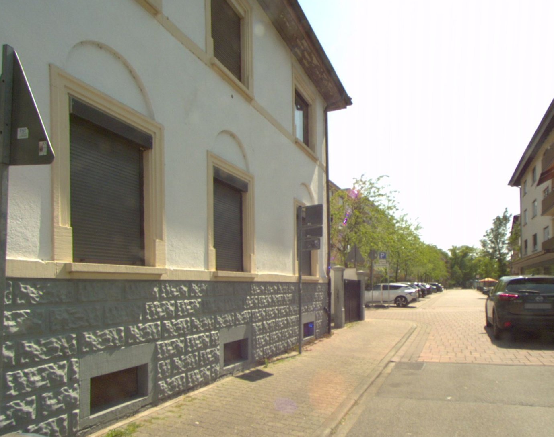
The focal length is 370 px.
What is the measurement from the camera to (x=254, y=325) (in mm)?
6111

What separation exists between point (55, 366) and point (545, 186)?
104ft

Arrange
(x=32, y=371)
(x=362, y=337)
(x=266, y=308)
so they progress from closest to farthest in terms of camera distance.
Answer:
(x=32, y=371), (x=266, y=308), (x=362, y=337)

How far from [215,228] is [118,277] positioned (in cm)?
183

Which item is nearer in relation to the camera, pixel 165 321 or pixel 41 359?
pixel 41 359

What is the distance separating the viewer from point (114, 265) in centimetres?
412

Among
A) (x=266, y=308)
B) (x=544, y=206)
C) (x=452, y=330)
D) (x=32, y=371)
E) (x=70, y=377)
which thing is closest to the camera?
(x=32, y=371)

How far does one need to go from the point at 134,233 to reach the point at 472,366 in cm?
667

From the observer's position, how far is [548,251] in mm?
21969

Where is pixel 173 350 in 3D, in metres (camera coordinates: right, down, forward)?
(-1.25, 1.61, 4.43)

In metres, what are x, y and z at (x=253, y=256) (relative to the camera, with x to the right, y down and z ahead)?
(-0.37, 0.68, 6.42)

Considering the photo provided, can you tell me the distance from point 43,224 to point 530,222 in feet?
121

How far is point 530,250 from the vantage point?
1188 inches

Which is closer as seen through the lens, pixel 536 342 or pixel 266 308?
pixel 266 308

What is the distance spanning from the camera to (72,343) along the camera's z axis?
133 inches

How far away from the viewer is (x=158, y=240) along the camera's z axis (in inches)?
177

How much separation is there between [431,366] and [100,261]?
20.6 ft

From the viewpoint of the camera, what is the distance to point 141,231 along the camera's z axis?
439 cm

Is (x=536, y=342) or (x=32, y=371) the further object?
(x=536, y=342)

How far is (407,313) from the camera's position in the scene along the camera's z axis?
1857 cm

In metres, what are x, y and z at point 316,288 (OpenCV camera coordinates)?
(0.98, 1.70, 8.67)

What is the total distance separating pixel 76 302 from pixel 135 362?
3.07 ft

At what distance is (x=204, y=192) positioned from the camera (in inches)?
212
